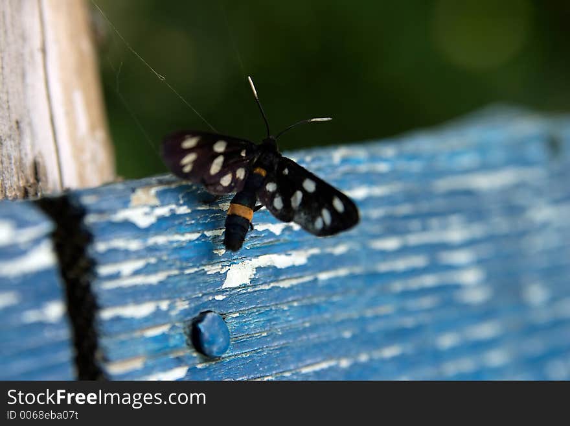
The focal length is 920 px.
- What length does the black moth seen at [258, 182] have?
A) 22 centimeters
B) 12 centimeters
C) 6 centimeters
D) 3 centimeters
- D) 3 centimeters
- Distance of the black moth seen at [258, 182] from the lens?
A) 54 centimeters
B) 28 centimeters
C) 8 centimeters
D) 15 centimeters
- D) 15 centimeters
